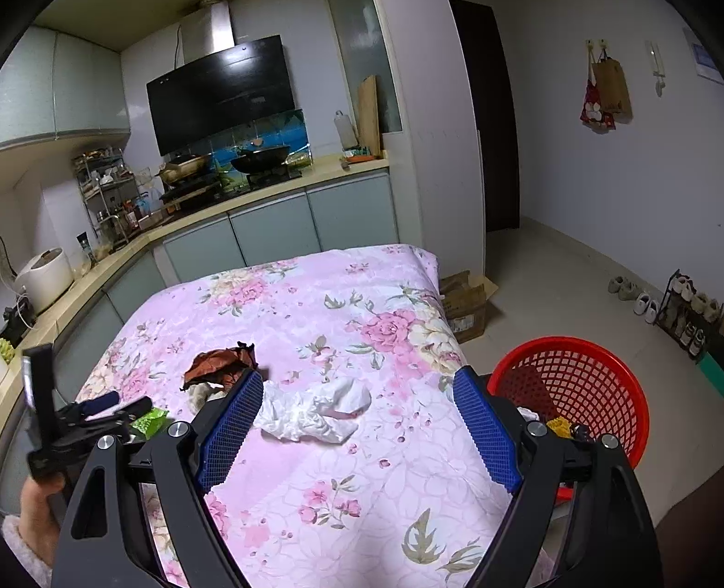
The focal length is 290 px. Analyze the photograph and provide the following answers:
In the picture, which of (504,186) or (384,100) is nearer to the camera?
(384,100)

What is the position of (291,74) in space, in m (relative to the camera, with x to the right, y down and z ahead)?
(-0.418, -1.319, 1.291)

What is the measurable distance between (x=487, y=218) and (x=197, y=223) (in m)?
2.084

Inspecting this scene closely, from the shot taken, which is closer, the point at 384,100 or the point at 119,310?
the point at 119,310

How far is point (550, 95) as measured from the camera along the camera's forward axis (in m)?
1.308

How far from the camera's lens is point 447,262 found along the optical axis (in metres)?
1.204

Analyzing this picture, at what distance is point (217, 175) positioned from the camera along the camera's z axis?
1.434m

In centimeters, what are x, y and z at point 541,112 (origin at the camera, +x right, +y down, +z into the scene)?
(134.2, -135.7, 147.4)

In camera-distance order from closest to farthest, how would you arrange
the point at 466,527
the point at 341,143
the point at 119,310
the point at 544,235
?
the point at 466,527, the point at 119,310, the point at 341,143, the point at 544,235

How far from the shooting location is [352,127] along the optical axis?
1.480m

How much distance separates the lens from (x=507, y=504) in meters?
0.151

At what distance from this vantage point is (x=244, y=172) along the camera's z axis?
49.99 inches

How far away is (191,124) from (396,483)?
1813mm

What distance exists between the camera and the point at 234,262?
1.234 meters

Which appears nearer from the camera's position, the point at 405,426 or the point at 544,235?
the point at 405,426

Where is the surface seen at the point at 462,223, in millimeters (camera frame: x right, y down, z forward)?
(425, -297, 1125)

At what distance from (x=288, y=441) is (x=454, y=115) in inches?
44.58

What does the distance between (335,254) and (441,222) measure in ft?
2.243

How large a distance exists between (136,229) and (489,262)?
2211 millimetres

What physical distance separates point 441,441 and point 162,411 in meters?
0.316

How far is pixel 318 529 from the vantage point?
15.9 cm

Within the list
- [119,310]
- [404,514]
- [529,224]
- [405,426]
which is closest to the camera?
[404,514]

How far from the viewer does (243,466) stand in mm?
217
